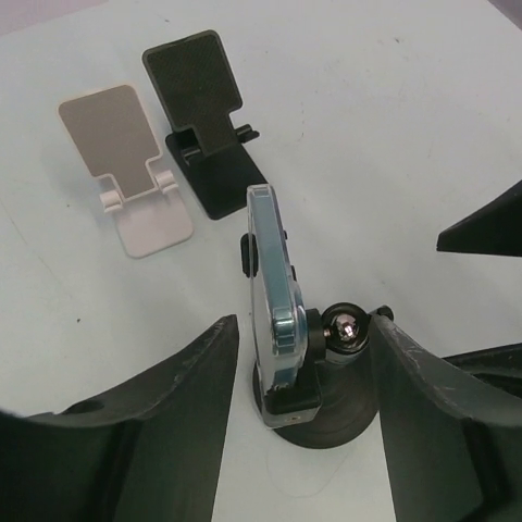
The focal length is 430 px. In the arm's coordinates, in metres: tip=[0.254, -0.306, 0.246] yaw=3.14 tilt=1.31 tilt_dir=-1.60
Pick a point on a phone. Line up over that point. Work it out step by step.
Phone: pixel (270, 294)
Where the gripper would land: (303, 314)
Error right in the image ≈ -0.012 m
Error up in the image ≈ 0.005 m
Image right, in the arm's axes = (cos(yaw), sin(yaw)) = (cos(3.14), sin(3.14)) = (-1.000, 0.002)
Image up, in the arm's axes = (-sin(yaw), cos(yaw)) = (-0.002, -1.000)
Move = error right * image right + error up * image up = -0.012 * (-1.000, 0.002) + 0.005 * (-0.002, -1.000) = (0.012, -0.005) m
New position = tip + move = (0.254, -0.306) + (0.012, -0.005) = (0.266, -0.311) m
Distance to move = sqrt(0.012^2 + (-0.005)^2) = 0.013 m
Lined up before moving (within 0.02 m)? 0.013 < 0.02, so yes
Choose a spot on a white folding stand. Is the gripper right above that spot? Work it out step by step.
White folding stand: pixel (131, 163)
Where the gripper would land: (303, 314)
Error right in the image ≈ -0.135 m
Error up in the image ≈ 0.185 m
Image right, in the arm's axes = (cos(yaw), sin(yaw)) = (cos(3.14), sin(3.14)) = (-1.000, 0.002)
Image up, in the arm's axes = (-sin(yaw), cos(yaw)) = (-0.002, -1.000)
Move = error right * image right + error up * image up = -0.135 * (-1.000, 0.002) + 0.185 * (-0.002, -1.000) = (0.135, -0.185) m
New position = tip + move = (0.254, -0.306) + (0.135, -0.185) = (0.389, -0.491) m
Distance to move = sqrt(0.135^2 + (-0.185)^2) = 0.229 m
Lined up (within 0.02 m)? 0.229 >= 0.02, so no
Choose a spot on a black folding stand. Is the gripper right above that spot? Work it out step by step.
Black folding stand: pixel (207, 120)
Where the gripper would land: (303, 314)
Error right in the image ≈ -0.072 m
Error up in the image ≈ 0.226 m
Image right, in the arm's axes = (cos(yaw), sin(yaw)) = (cos(3.14), sin(3.14)) = (-1.000, 0.002)
Image up, in the arm's axes = (-sin(yaw), cos(yaw)) = (-0.002, -1.000)
Move = error right * image right + error up * image up = -0.072 * (-1.000, 0.002) + 0.226 * (-0.002, -1.000) = (0.072, -0.226) m
New position = tip + move = (0.254, -0.306) + (0.072, -0.226) = (0.326, -0.532) m
Distance to move = sqrt(0.072^2 + (-0.226)^2) = 0.237 m
Lined up (within 0.02 m)? 0.237 >= 0.02, so no
